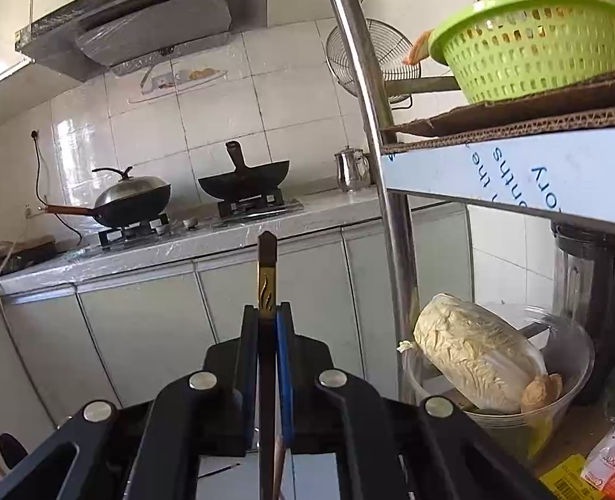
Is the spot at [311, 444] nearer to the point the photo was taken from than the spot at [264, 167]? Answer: Yep.
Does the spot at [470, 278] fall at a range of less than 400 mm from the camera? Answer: Nope.
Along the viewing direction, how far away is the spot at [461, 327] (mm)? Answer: 367 mm.
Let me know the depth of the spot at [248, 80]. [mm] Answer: 1284 mm.
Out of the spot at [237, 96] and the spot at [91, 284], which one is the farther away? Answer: The spot at [237, 96].
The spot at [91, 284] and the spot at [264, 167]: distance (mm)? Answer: 625 mm.
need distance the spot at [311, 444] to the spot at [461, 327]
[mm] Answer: 350 mm.
